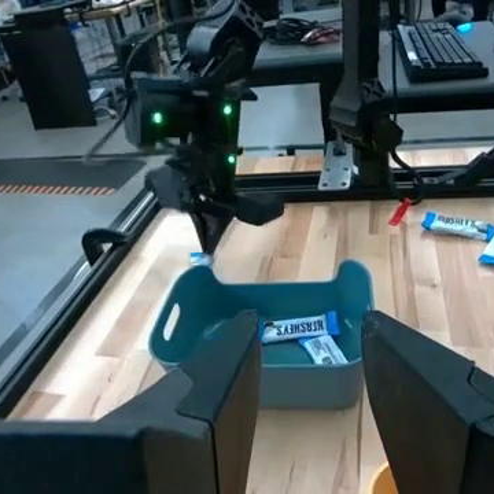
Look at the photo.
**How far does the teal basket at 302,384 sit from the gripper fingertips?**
282 millimetres

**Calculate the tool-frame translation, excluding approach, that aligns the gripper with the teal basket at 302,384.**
15 millimetres right, 179 millimetres down

